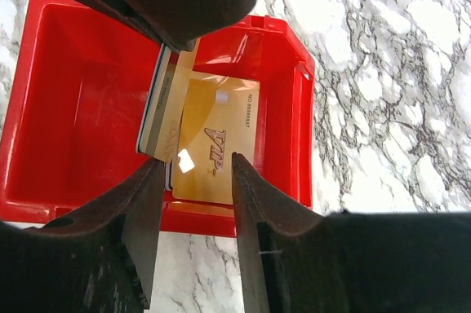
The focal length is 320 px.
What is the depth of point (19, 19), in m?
0.24
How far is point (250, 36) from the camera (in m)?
0.19
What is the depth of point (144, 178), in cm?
11.1
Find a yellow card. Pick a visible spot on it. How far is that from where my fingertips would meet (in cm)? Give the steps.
Where the fingertips would meet: at (199, 161), depth ≈ 14.9 cm
Yellow card: at (221, 104), depth ≈ 23.3 cm
Ahead = object depth - fingertip depth = 23.3 - 14.9 = 8.4 cm
Right of the fingertips ≈ 1.3 cm
Down from the fingertips ≈ -3.0 cm
Straight-line distance = sqrt(ahead^2 + right^2 + down^2) = sqrt(8.4^2 + 1.3^2 + (-3.0)^2) = 9.0 cm
